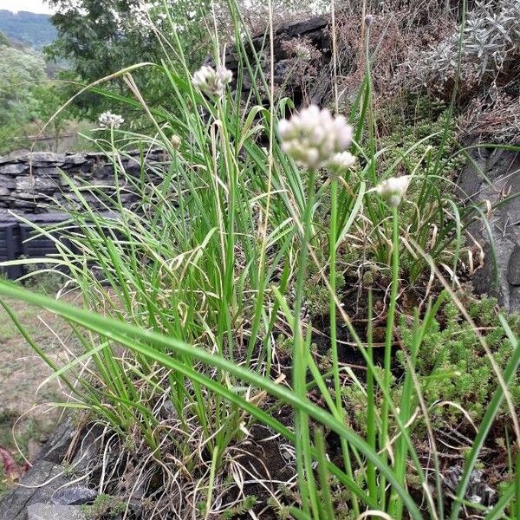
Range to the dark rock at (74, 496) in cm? 88.1 centimeters.
